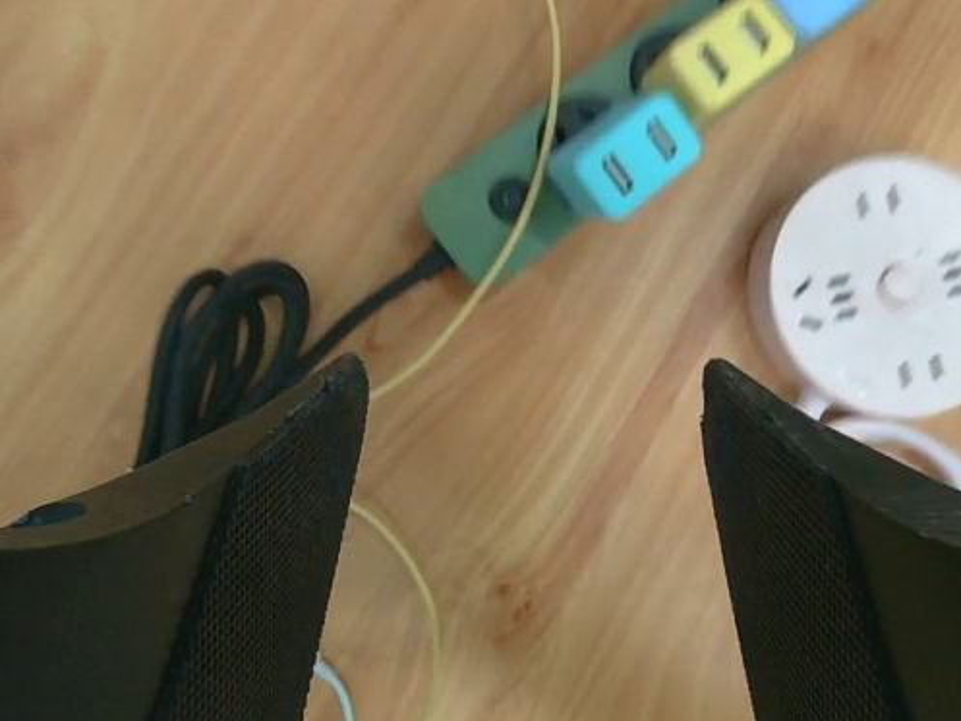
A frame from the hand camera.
If this shot were displayed unmirrored, unlike a selfie preview, is the yellow socket block at (729, 51) on the left or right of the green power strip?
A. right
B. left
-> A.
If you traced a finger across the picture starting from its left side, would it hit the yellow socket block at (729, 51) after the green power strip?
A. no
B. yes
-> B.
